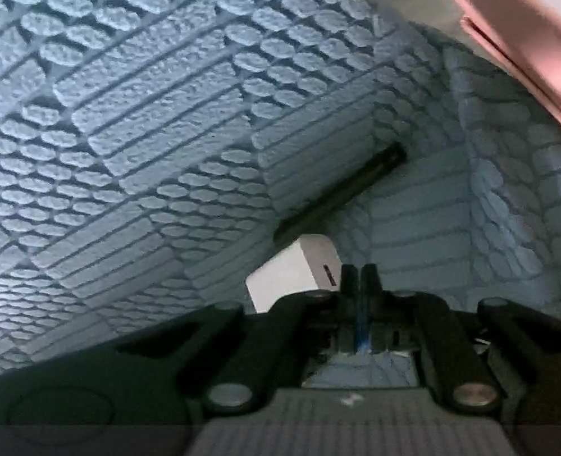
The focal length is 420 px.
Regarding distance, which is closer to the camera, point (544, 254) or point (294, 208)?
point (544, 254)

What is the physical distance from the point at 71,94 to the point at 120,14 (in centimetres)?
3.6

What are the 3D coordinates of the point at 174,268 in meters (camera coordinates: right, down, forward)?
(-0.066, 0.026, 0.254)

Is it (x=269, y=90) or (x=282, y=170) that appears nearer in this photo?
(x=269, y=90)

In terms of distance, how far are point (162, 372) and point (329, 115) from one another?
0.173m

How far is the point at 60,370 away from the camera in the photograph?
6.4 centimetres

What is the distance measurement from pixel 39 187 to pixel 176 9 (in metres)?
0.096

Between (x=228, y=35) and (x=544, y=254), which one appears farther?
(x=544, y=254)

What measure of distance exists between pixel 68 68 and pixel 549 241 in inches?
9.87

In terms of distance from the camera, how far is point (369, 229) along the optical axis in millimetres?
279

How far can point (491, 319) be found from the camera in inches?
3.04

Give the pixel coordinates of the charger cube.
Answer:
(290,270)

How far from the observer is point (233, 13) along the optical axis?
0.142 m

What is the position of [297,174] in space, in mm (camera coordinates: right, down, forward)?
(9, -30, 237)

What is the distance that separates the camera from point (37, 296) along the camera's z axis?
0.215 metres

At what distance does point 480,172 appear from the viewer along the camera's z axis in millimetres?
221

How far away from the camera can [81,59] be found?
12.9cm

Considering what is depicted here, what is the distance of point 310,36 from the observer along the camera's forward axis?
16.6 centimetres

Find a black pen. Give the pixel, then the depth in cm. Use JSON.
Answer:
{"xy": [347, 187], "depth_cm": 26.0}
